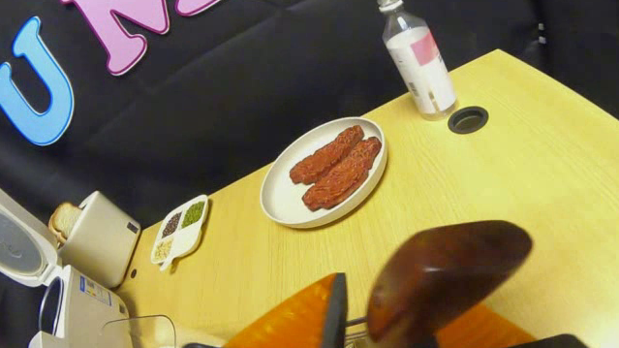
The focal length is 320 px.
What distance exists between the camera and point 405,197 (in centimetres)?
33.1

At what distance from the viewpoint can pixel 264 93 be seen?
60.6 centimetres

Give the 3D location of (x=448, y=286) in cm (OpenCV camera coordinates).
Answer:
(3.0, 3.0, 6.2)

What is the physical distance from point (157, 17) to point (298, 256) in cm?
54.5

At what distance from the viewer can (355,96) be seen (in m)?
0.619

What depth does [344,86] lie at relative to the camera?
605 millimetres

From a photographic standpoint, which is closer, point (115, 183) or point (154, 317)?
point (154, 317)

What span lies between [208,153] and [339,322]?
641mm

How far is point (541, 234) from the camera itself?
198mm

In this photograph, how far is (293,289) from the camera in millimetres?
330

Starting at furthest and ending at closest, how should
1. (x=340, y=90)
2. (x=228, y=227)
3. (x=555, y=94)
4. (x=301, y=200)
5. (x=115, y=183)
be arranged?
(x=115, y=183) > (x=340, y=90) > (x=228, y=227) > (x=301, y=200) > (x=555, y=94)

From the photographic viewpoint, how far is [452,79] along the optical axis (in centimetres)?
42.8

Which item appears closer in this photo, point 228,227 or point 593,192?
point 593,192

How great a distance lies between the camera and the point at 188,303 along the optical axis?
1.375ft

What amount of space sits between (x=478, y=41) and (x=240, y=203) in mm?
618

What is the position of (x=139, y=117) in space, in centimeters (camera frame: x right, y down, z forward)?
(-39.0, -12.7, 61.6)

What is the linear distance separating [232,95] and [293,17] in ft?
0.694
